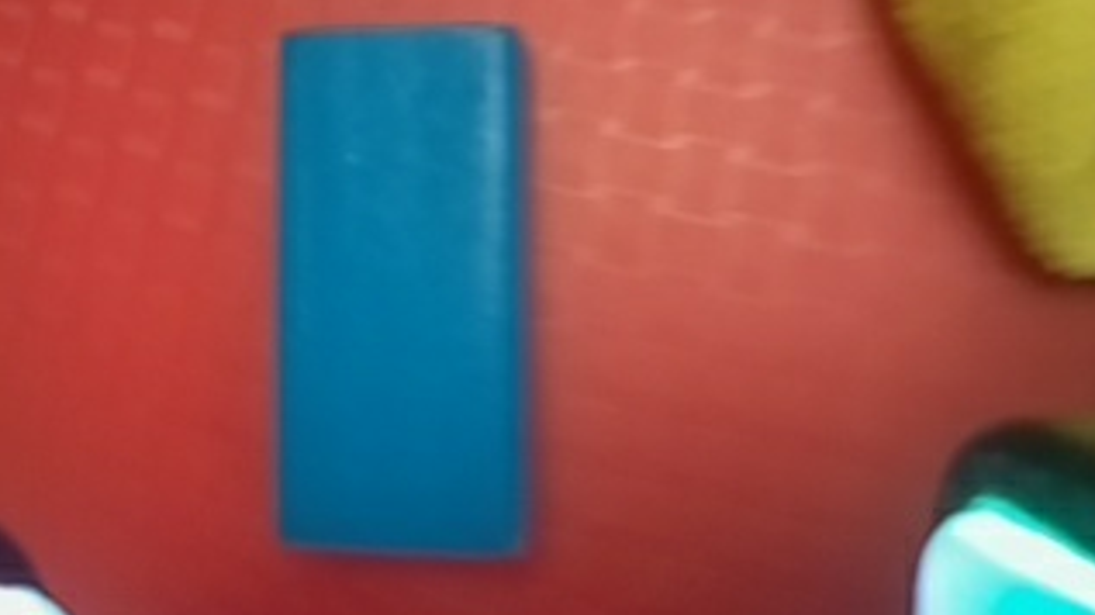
The real-world width of the blue block at pixel [402, 115] is close to 3 centimeters.
The maximum extent of the blue block at pixel [402, 115] is roughly 6 centimeters.
